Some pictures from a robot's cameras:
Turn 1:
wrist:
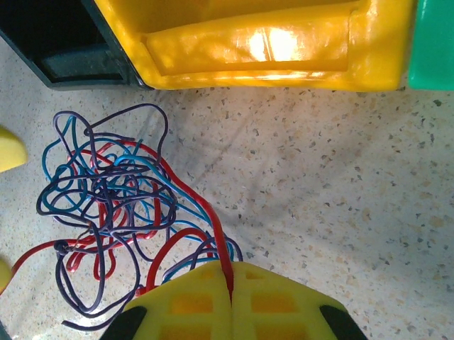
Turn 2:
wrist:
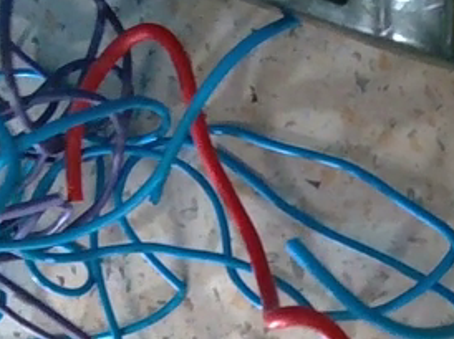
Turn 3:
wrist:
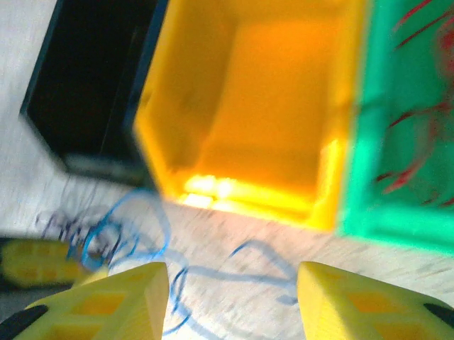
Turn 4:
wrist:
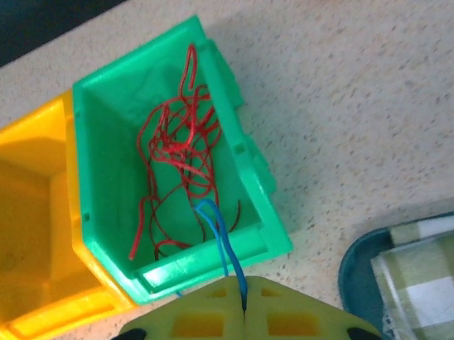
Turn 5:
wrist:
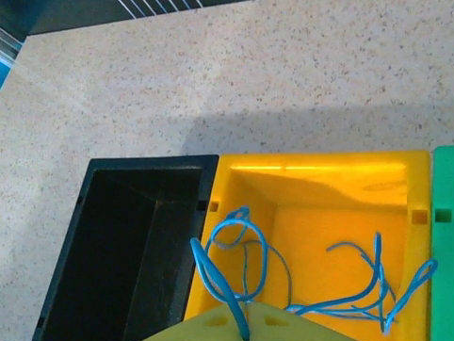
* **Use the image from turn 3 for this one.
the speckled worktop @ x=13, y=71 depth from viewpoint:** 38.1 cm.
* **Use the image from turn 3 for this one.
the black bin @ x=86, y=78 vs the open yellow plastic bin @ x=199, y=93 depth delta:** 4.6 cm.
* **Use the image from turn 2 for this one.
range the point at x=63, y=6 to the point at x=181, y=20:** 3.4 cm.
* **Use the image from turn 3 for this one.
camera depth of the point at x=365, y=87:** 12.2 cm.
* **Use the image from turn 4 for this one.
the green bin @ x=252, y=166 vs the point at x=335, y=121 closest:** The green bin @ x=252, y=166.
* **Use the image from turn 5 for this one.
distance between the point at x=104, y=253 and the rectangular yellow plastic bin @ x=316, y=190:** 17.5 cm.
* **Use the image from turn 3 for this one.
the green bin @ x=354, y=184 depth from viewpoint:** 13.2 cm.
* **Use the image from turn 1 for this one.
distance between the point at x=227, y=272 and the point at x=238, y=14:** 13.7 cm.
